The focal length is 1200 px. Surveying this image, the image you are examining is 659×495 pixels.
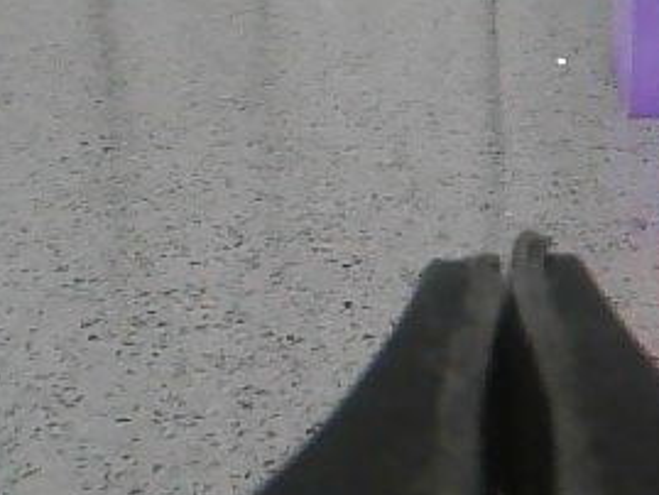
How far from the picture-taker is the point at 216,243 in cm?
38.5

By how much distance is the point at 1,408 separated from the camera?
1.032 feet

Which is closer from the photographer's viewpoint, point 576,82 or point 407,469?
point 407,469

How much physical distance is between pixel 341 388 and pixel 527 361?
0.709ft

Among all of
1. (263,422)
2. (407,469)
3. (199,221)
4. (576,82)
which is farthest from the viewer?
(576,82)

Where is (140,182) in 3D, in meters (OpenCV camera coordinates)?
(-0.064, -0.023, 0.429)

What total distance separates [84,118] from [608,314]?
409 millimetres

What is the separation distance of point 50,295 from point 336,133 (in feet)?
0.447

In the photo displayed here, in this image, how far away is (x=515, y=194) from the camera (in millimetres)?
404

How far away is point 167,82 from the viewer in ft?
1.707

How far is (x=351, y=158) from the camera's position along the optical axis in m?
0.440

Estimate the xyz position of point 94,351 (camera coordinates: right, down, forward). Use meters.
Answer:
(-0.060, 0.026, 0.334)

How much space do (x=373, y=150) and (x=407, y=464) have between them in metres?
0.368

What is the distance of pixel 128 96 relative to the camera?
507mm

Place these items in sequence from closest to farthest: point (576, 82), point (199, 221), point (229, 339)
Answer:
point (229, 339) < point (199, 221) < point (576, 82)

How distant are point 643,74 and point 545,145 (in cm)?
5.1

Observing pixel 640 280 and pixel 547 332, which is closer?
pixel 547 332

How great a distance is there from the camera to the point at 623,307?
33.7 centimetres

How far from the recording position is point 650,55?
1.465 feet

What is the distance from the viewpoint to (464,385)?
8.9cm

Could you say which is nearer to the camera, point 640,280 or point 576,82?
point 640,280

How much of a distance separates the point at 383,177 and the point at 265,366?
0.117 m

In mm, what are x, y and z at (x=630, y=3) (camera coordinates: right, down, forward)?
(114, -92, 445)
